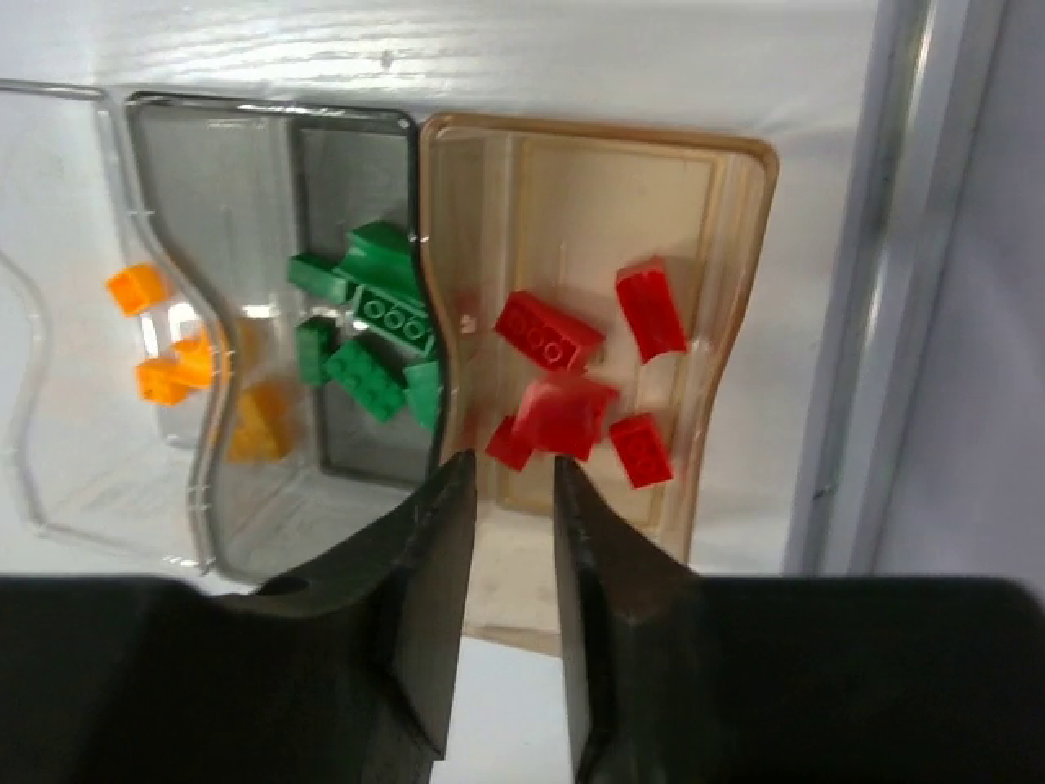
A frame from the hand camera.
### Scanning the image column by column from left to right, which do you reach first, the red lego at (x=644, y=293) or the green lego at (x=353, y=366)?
The green lego

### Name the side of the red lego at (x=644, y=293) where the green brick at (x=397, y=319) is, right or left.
Left

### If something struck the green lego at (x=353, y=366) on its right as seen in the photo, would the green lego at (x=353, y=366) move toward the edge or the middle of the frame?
The edge

